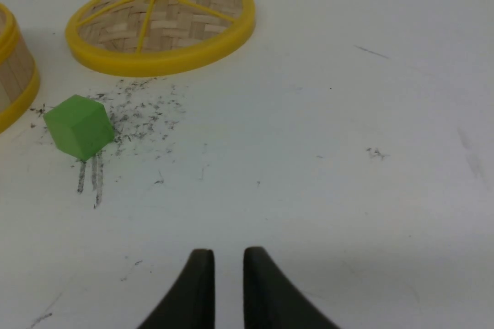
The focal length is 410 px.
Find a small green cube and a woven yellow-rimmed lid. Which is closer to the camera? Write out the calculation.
Small green cube: pixel (80, 127), depth ≈ 32.0 cm
Woven yellow-rimmed lid: pixel (135, 38), depth ≈ 43.0 cm
Compare the depths: 32.0 < 43.0
Answer: small green cube
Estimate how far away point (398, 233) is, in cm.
25.9
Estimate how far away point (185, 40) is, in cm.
42.3
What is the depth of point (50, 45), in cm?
49.1
